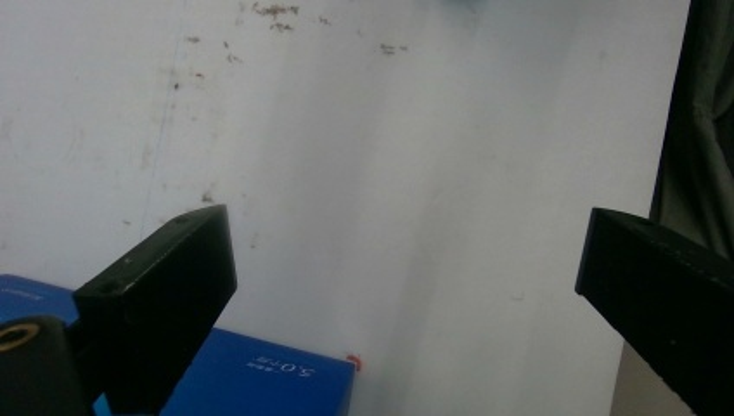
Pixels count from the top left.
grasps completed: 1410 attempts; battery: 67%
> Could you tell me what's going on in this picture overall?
Two black gripper jaws are spread apart over a whitish surface with dark marks and smudges. A blue box with pale printing pokes in at the lower left, partly hidden by one jaw. Dark, folded fabric hangs along the right edge.
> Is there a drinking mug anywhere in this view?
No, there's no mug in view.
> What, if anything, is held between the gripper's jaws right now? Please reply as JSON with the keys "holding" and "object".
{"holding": false, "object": null}
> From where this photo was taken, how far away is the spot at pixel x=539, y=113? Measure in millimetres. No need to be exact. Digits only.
216
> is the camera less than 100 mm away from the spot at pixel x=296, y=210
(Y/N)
N
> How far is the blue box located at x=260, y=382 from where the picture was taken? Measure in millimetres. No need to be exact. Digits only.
179
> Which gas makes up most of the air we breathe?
Nitrogen
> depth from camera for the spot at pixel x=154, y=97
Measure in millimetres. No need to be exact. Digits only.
242
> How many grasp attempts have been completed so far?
1410 attempts
